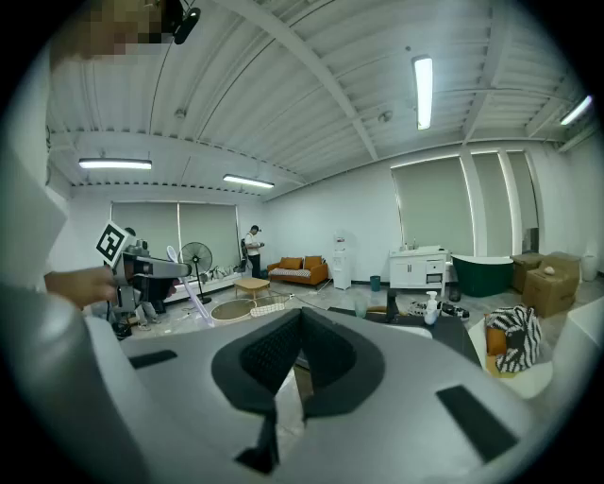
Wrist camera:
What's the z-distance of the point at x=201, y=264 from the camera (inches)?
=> 111.8 inches.
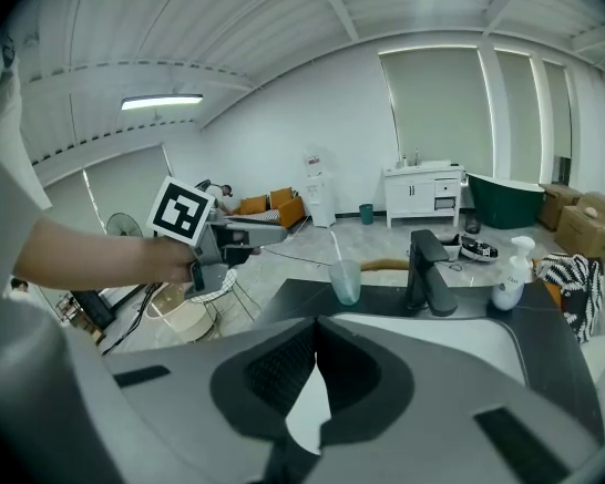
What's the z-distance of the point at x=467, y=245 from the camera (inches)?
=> 46.3 inches.
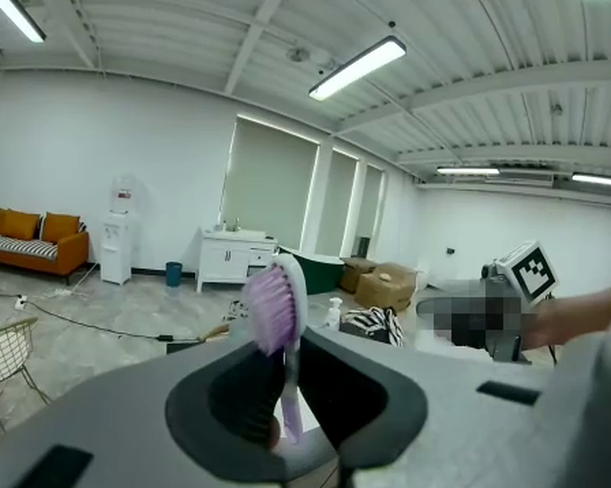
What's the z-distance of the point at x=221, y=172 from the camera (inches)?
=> 104.2 inches.
